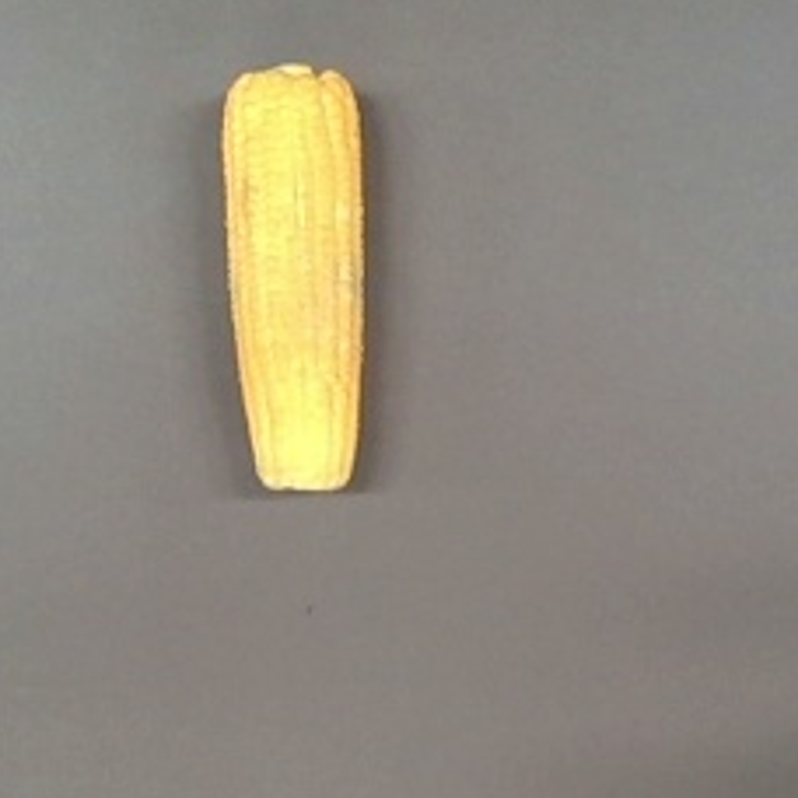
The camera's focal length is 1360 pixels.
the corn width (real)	47 millimeters
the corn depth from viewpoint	477 millimeters
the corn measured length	150 millimeters
